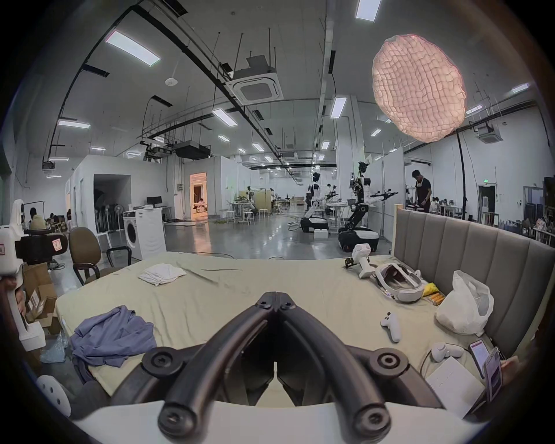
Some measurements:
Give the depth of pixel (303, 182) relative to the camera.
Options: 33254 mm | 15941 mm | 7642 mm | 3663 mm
7642 mm
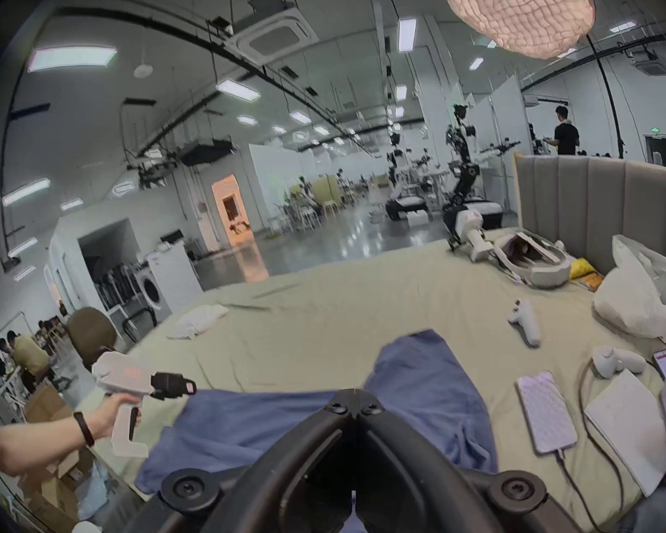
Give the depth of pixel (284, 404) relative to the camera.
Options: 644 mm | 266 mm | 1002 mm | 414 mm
414 mm
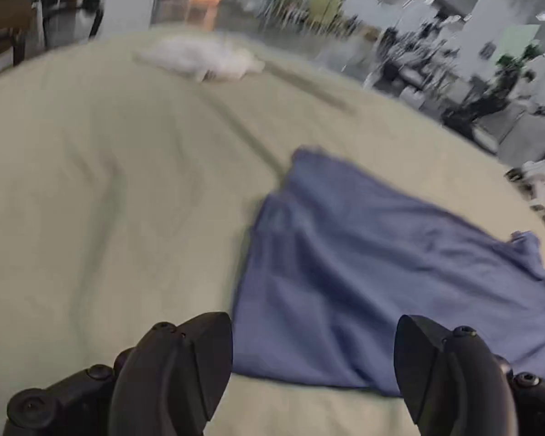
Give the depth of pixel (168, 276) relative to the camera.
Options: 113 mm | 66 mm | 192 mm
192 mm
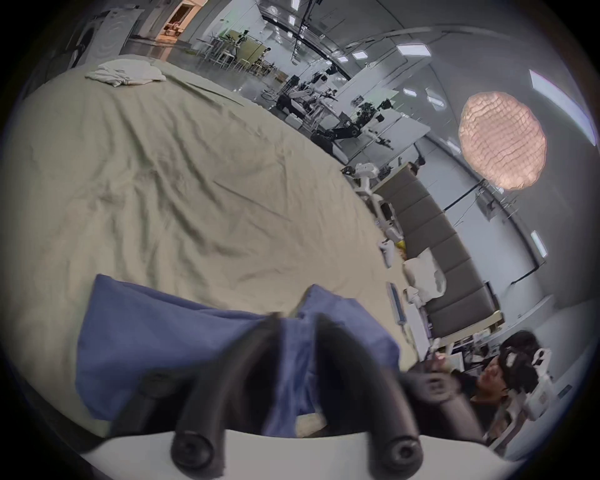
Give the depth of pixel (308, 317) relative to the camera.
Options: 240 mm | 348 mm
240 mm
